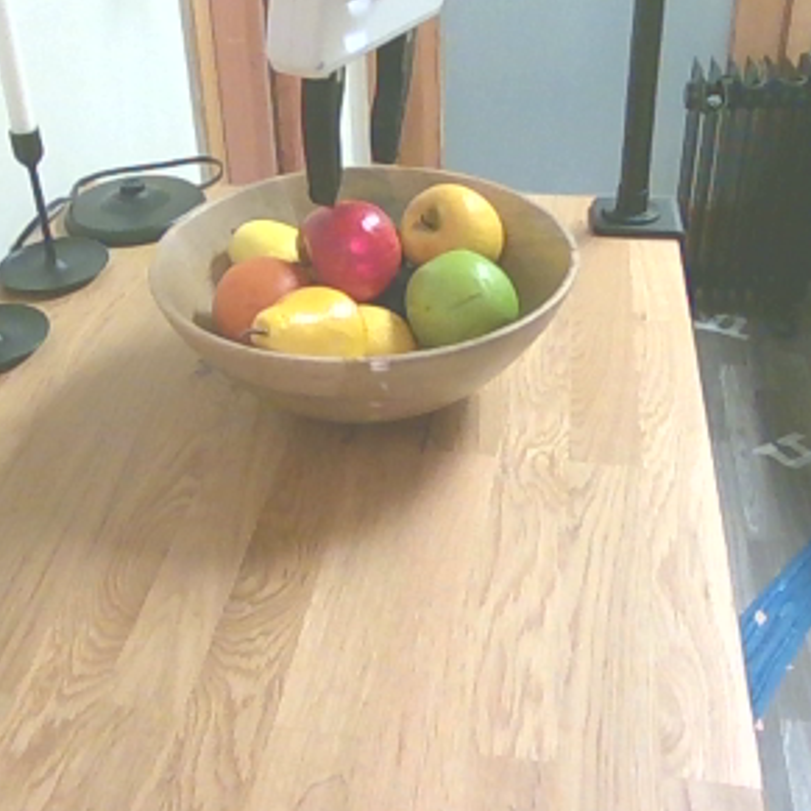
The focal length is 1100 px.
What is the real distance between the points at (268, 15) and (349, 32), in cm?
5.4
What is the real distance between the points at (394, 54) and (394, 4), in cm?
5.5
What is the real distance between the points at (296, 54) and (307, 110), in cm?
6.5
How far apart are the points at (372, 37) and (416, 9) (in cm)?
6.9
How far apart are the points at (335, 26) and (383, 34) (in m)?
0.07
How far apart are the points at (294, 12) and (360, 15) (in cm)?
5.9
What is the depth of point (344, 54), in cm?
65.9
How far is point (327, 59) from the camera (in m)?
0.64
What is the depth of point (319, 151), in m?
0.71
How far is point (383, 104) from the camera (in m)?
0.78
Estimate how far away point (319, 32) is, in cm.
62.4
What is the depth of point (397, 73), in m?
0.76
